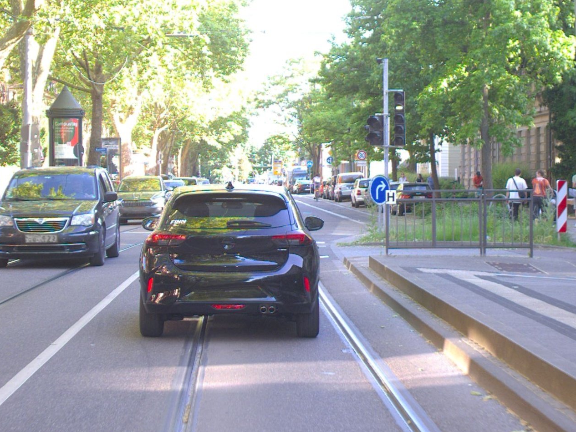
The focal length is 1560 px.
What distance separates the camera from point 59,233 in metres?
26.0

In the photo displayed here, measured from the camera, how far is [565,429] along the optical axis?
862 centimetres

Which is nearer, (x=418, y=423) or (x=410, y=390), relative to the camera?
(x=418, y=423)

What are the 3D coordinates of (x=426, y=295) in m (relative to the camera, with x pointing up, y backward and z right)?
(-0.87, -17.27, 1.53)

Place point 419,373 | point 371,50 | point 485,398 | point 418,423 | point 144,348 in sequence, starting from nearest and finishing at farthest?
point 418,423
point 485,398
point 419,373
point 144,348
point 371,50

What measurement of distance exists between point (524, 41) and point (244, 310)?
37.8 metres

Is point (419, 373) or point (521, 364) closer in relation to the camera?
point (521, 364)

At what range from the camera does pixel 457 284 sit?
17.0 m

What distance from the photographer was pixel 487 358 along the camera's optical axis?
11.9 meters

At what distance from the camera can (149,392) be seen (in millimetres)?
11083

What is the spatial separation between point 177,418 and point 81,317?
7.01 meters

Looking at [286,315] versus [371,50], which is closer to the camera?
[286,315]

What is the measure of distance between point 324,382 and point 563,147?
58102mm

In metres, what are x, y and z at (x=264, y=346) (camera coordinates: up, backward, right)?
(-1.16, -14.03, -0.21)

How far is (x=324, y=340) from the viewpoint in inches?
569

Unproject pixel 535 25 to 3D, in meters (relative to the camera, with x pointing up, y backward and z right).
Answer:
(5.70, -47.14, 7.47)

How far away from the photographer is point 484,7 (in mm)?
52027

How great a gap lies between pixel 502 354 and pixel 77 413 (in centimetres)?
371

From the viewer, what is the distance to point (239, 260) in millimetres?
13820

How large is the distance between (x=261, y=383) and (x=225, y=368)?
1007 mm

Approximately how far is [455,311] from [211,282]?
248 centimetres

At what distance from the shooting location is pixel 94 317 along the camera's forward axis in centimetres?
1650

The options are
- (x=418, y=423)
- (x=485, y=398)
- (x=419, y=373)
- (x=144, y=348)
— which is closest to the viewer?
(x=418, y=423)
